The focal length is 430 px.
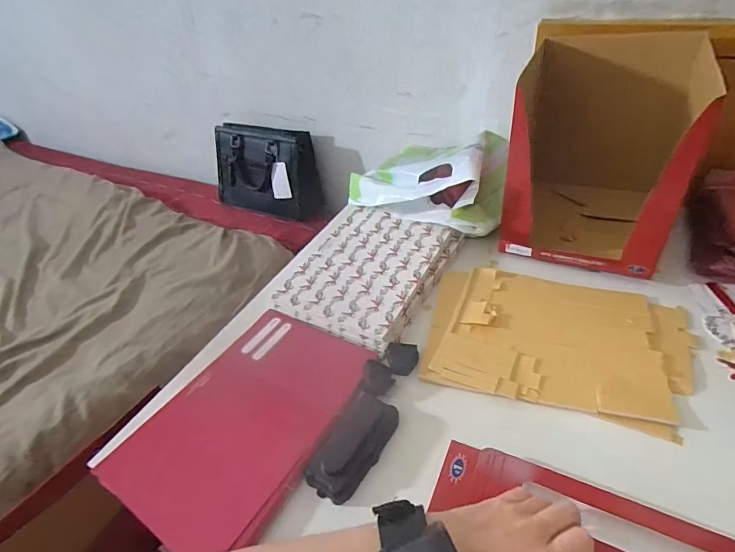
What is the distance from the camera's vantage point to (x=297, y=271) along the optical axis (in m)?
0.62

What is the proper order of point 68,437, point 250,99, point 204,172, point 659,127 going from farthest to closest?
point 204,172, point 250,99, point 659,127, point 68,437

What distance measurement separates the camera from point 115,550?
0.65m

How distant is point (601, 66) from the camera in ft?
2.15

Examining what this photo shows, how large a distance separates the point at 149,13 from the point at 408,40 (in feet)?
2.68

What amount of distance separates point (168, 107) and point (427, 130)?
2.488ft

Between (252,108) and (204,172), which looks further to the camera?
(204,172)

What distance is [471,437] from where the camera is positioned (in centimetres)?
43.0

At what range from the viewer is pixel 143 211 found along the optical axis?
106.4 centimetres

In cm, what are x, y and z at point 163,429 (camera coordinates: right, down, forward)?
(-22.6, 17.0, 47.3)

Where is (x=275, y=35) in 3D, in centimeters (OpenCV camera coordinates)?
(-19.9, -52.1, 92.5)

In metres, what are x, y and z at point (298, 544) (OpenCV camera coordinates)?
(-0.053, 0.206, 0.326)

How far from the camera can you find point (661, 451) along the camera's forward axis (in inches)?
15.82

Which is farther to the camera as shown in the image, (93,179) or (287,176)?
(93,179)

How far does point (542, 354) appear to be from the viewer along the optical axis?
0.49 meters

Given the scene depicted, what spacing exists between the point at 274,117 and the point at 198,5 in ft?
0.93

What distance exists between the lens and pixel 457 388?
1.553ft

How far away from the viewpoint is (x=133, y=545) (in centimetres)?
67.0

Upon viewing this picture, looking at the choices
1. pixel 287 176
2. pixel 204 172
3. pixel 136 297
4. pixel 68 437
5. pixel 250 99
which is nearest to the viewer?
pixel 68 437

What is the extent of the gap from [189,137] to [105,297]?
23.86 inches

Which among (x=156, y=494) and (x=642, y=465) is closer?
(x=642, y=465)

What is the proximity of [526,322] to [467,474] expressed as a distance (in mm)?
207

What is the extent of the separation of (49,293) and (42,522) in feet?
1.68
